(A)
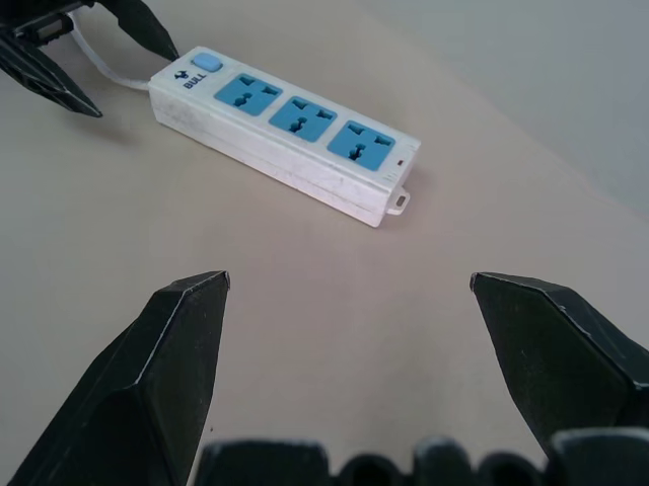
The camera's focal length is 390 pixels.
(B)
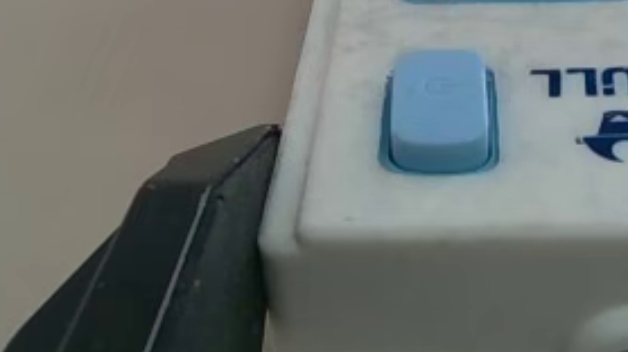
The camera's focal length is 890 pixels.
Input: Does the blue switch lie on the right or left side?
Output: right
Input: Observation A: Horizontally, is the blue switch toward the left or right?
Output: left
